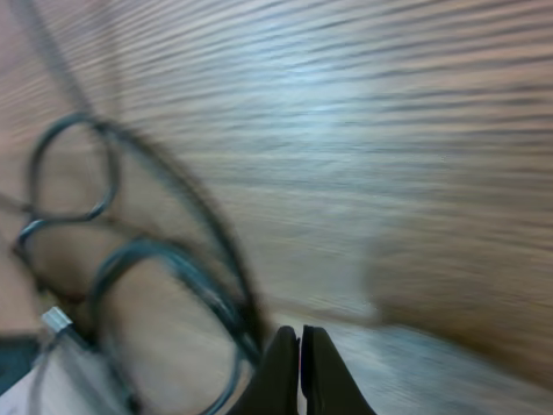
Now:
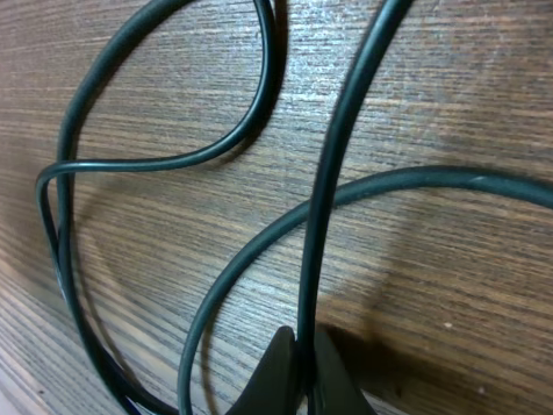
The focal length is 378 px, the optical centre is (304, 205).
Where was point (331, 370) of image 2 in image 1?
on the gripper
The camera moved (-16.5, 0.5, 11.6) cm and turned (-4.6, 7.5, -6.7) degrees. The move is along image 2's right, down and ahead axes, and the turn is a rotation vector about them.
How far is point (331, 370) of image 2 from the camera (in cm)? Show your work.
Match in image 1: it moves with the camera, so can't triangulate
Depth ≈ 6.8 cm
